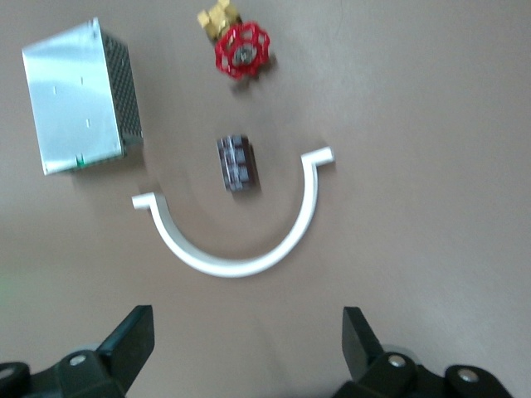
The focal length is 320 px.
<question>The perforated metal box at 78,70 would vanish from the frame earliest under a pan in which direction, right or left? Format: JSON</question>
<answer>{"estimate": "right"}</answer>
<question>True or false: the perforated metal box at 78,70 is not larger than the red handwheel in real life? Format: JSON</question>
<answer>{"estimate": "false"}</answer>
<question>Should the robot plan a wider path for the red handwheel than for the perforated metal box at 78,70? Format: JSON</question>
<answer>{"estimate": "no"}</answer>
